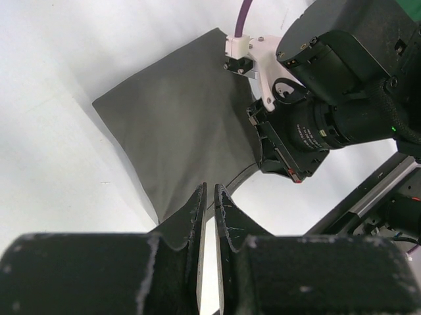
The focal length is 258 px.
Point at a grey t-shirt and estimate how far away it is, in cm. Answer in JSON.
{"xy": [177, 139], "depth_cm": 30.6}
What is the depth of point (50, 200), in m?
0.309
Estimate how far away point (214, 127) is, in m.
0.312
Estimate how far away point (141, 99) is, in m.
0.285
